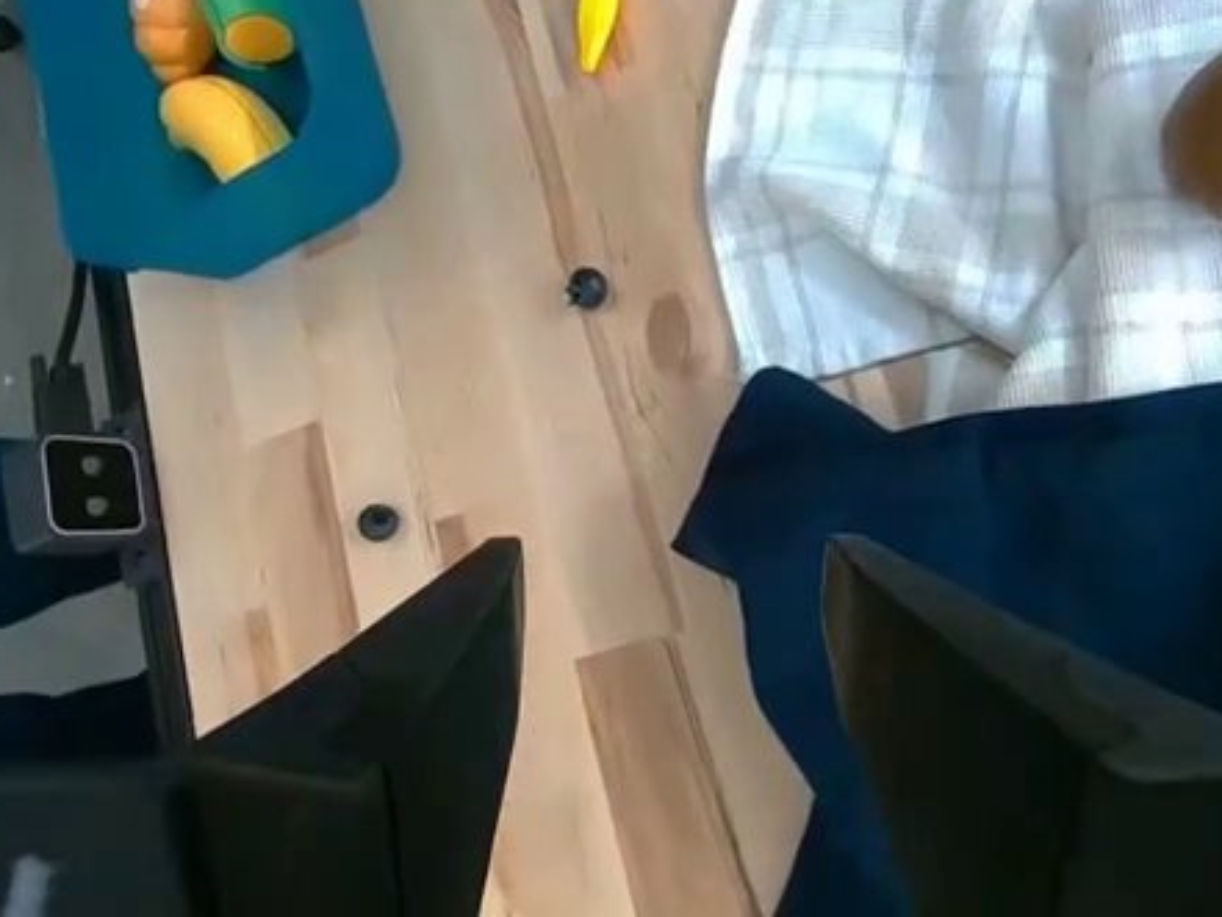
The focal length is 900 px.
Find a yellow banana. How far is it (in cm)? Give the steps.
Location: (223, 123)
Endpoints: (196, 154), (245, 90)
Size in pixels = √((245 − 196)² + (154 − 90)²) = 81 px
Actual size ≈ 3.4 cm
Distance = focal length × actual size ÷ size in pixels = 900 × 3.4 ÷ 81 = 37.8 cm
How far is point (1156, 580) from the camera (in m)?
0.231
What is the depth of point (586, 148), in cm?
34.5
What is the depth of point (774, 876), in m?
0.291
